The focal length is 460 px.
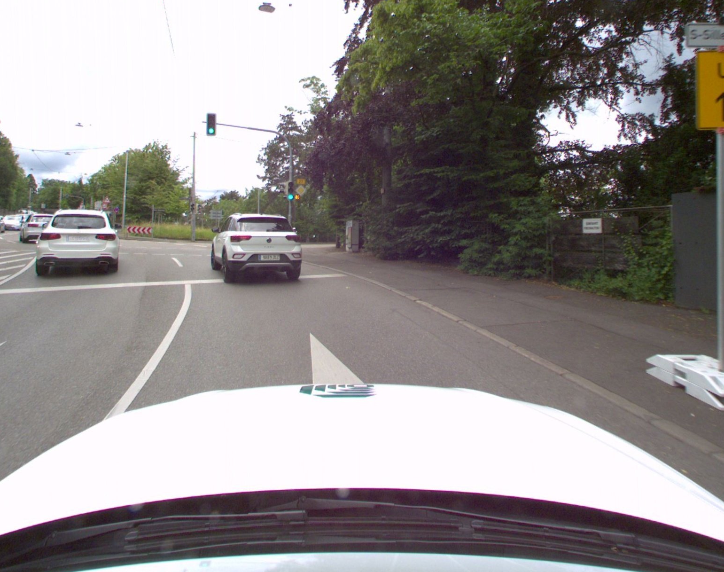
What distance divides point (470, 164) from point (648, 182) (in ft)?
15.2

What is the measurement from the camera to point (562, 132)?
846 inches

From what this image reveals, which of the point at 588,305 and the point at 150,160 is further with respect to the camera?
the point at 150,160

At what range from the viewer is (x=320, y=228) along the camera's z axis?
55999 millimetres

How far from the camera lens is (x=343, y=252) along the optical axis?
19.9 m

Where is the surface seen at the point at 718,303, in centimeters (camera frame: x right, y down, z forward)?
(528, 21, 734)

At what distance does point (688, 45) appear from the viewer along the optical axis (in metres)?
3.62

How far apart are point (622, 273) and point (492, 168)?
14.6ft

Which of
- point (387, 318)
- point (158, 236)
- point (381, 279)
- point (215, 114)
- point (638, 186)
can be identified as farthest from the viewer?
point (158, 236)

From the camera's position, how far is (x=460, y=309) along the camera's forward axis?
7.41m

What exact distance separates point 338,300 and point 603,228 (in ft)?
17.6

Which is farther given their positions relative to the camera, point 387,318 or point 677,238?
point 677,238

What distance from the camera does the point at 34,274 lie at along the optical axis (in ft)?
36.2

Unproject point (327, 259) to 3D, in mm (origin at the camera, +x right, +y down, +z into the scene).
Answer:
(-1304, -937, 16245)

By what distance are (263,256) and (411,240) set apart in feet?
21.5

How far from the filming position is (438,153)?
13009 mm

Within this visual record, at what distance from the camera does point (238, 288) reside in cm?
966

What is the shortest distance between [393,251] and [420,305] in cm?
793

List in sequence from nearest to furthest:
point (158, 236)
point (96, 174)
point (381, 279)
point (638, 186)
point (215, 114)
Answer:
1. point (381, 279)
2. point (638, 186)
3. point (215, 114)
4. point (158, 236)
5. point (96, 174)

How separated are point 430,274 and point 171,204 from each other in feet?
167

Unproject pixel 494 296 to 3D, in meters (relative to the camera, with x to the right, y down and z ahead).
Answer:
(2.36, 0.15, 8.61)

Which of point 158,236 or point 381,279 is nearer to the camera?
point 381,279

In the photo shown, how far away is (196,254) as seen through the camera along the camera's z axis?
18.2 m
